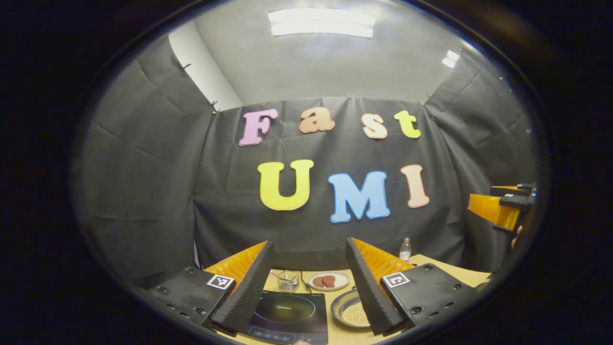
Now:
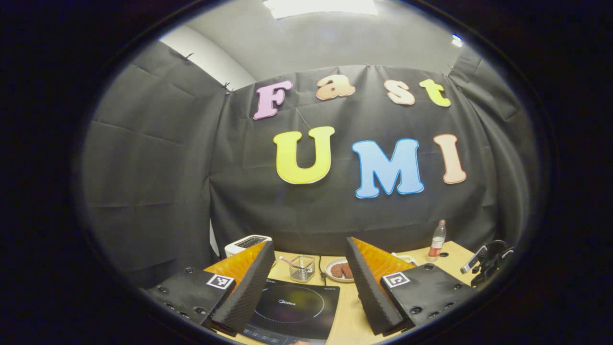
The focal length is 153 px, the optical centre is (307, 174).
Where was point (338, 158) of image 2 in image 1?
[315, 188]
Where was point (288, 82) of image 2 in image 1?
[274, 110]
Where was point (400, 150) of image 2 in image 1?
[370, 181]
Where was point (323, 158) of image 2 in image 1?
[302, 189]
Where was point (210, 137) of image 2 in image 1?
[196, 157]
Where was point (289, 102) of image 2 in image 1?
[274, 131]
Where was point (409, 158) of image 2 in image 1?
[377, 188]
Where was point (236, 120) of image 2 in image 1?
[222, 144]
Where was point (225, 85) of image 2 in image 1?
[212, 104]
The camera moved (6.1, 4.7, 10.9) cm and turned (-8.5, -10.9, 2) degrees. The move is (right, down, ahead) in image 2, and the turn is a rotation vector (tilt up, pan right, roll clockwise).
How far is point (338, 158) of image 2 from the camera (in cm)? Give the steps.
In image 1: (315, 188)
Lens distortion: small
Without the rotation = (315, 188) rotated by (8.5, 10.9, -2) degrees = (345, 164)
Disparity in x = 345 - 338 = 7 px, too small to triangulate
Estimated depth ~ 77.6 cm
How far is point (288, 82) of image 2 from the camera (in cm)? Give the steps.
In image 1: (274, 110)
Lens distortion: too large to triangulate
Estimated depth ~ 97.6 cm
